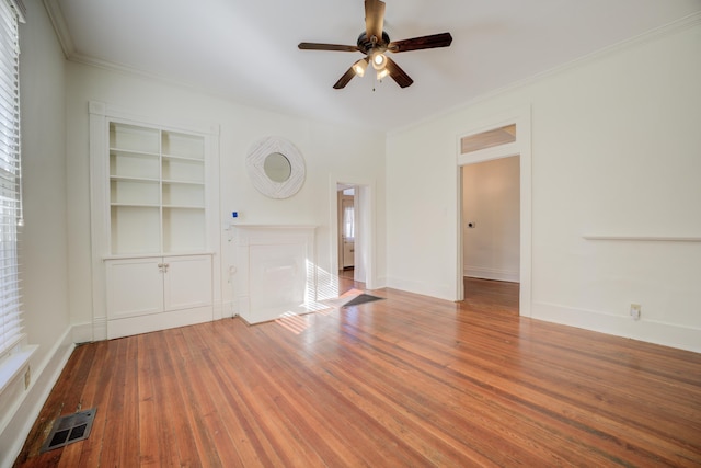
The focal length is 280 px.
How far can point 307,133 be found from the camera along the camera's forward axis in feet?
15.1

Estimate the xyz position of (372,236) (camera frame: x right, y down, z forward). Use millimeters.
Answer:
(435, 42, 5398)

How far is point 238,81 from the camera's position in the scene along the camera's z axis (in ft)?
11.3

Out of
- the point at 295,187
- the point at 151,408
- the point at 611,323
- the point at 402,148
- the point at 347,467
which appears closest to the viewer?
the point at 347,467

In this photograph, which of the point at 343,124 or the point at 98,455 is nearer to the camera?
the point at 98,455

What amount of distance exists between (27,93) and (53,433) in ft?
7.28

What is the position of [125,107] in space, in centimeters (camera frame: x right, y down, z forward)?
(-256, -143, 318)

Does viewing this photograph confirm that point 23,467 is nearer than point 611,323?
Yes

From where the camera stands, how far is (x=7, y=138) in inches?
64.5

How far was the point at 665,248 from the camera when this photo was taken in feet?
8.91

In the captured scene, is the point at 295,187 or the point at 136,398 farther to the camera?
the point at 295,187

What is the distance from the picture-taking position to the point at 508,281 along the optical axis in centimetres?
614

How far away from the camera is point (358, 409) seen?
1822mm

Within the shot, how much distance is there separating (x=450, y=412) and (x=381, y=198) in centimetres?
421

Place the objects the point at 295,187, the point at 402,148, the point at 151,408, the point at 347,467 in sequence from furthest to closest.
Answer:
the point at 402,148, the point at 295,187, the point at 151,408, the point at 347,467

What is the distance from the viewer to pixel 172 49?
112 inches

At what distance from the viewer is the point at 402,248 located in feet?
17.5

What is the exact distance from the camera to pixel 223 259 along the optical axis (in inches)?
149

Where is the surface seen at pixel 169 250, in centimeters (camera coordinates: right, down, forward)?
(-229, 21, 352)

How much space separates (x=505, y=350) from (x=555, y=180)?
2.17 metres

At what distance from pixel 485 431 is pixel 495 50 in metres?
3.43

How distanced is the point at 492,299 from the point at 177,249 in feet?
15.5

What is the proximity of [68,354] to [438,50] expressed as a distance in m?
4.69
